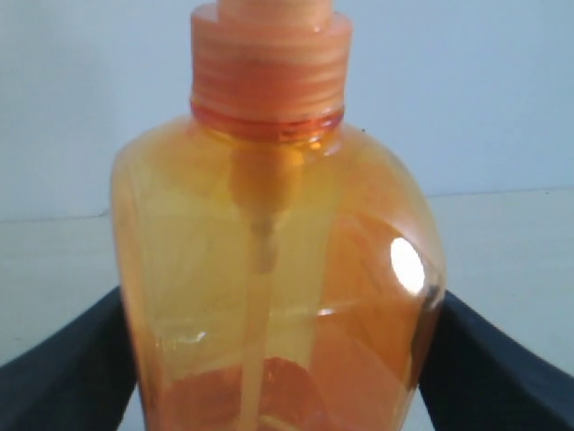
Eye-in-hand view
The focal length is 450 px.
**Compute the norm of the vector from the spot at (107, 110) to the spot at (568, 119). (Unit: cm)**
Around 44.7 centimeters.

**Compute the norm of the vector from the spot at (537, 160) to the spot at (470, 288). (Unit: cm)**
Around 20.1 centimeters.

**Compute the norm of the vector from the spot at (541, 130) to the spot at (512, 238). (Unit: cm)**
Around 12.5 centimeters.

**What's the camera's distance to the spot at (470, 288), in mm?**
Around 365 millimeters.

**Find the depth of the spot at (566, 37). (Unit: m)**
Around 0.408 meters.

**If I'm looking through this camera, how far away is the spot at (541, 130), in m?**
Around 0.459 meters.

